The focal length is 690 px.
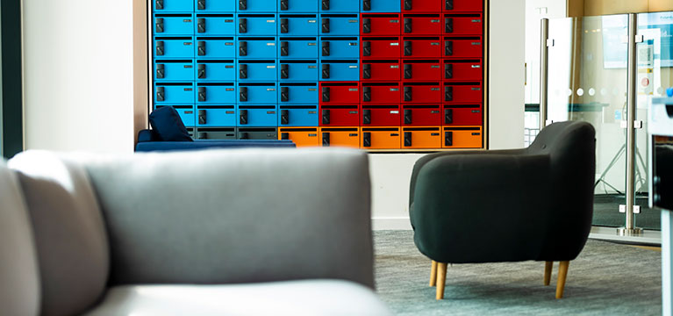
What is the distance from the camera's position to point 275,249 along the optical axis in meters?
1.48

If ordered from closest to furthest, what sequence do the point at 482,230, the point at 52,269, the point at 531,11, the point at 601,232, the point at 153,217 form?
the point at 52,269 < the point at 153,217 < the point at 482,230 < the point at 601,232 < the point at 531,11

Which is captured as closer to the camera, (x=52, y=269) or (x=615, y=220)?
(x=52, y=269)

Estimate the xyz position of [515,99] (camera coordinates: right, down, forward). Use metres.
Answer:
(1.49, -0.49, 5.78)

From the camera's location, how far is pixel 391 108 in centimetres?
577

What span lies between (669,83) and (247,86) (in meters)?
3.28

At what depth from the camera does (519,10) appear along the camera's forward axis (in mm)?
5754

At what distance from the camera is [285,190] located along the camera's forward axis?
1.49 metres

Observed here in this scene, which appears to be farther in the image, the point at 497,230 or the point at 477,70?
the point at 477,70

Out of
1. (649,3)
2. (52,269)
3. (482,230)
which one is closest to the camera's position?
(52,269)

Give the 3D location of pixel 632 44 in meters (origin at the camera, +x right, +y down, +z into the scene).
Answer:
(2.20, -0.85, 5.17)

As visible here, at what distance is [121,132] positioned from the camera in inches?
160

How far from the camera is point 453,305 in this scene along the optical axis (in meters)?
2.99

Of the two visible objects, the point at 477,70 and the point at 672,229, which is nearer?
the point at 672,229

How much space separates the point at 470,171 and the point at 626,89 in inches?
112

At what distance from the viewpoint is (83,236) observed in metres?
1.33

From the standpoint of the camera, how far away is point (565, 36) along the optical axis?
18.0 ft

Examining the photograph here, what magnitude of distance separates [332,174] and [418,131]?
434 centimetres

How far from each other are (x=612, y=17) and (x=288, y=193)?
457 cm

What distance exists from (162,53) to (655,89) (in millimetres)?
3844

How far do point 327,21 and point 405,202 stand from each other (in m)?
1.61

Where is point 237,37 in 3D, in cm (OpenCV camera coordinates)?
(-81, -98, 566)

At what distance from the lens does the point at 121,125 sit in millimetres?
4059
